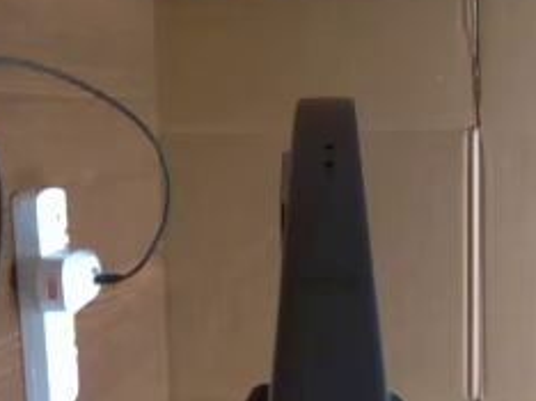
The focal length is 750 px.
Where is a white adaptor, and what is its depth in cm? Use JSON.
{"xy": [58, 271], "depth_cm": 64.0}
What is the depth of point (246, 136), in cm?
104.3
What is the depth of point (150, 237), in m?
1.009
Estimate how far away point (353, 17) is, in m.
1.014
